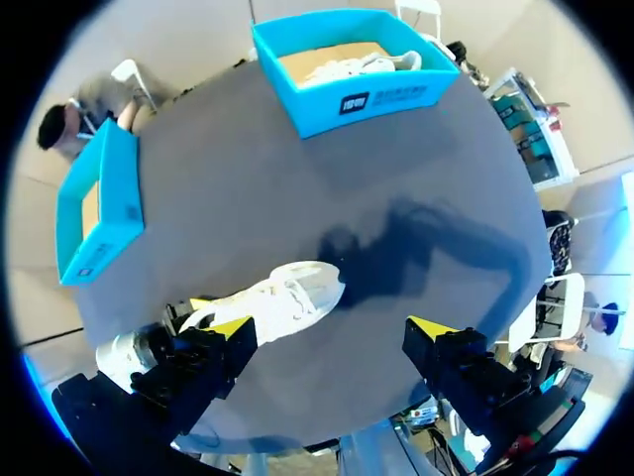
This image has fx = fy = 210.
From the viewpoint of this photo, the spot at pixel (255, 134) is 36.8 centimetres away.
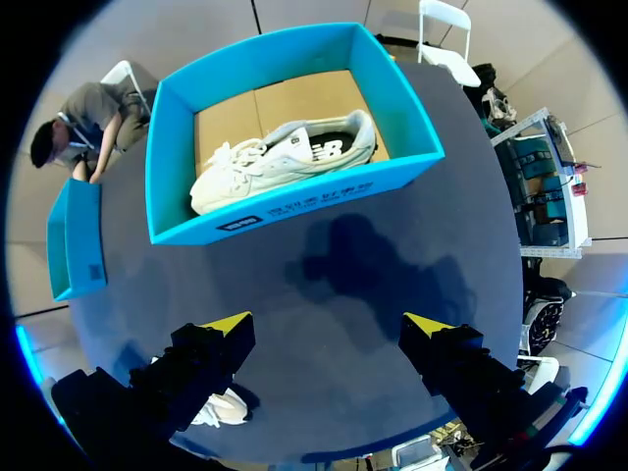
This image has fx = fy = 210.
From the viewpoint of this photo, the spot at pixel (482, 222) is 34.8 centimetres away.
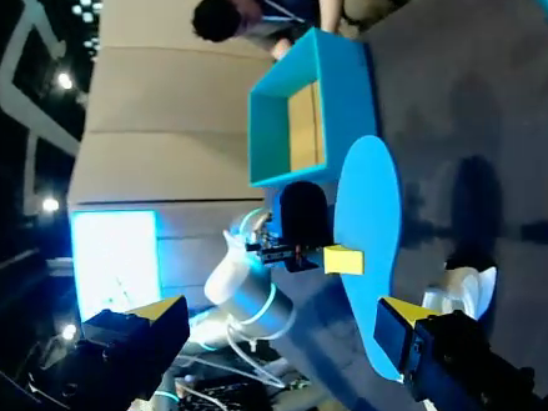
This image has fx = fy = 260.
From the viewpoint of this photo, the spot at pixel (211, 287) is 45.3 centimetres away.
